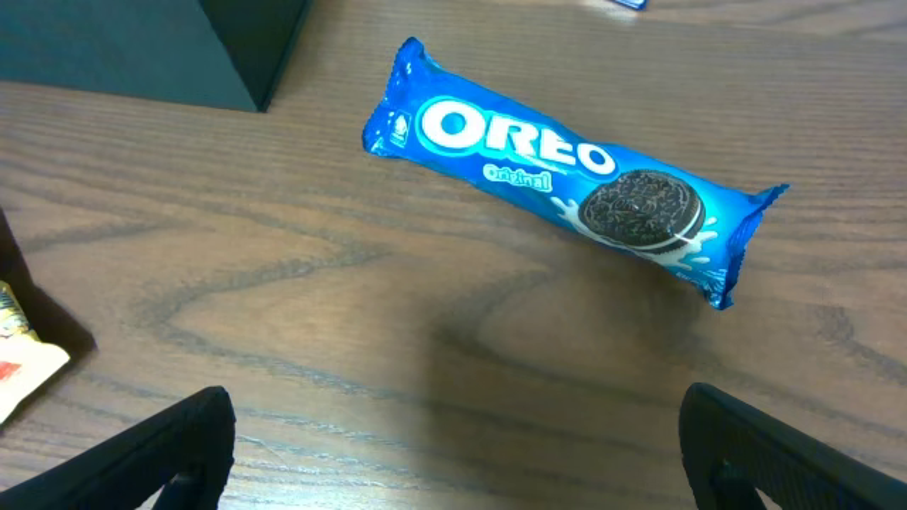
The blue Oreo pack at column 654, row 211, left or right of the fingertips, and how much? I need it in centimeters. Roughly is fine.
8 cm to the right
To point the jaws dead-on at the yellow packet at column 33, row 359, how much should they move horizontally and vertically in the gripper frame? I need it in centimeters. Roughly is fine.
17 cm to the left and 5 cm down
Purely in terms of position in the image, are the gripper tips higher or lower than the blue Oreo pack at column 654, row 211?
lower
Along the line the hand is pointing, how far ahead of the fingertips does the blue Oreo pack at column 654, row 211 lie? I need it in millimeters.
~104 mm
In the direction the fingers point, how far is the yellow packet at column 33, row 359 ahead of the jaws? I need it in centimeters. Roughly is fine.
~8 cm
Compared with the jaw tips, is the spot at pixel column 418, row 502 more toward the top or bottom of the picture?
bottom
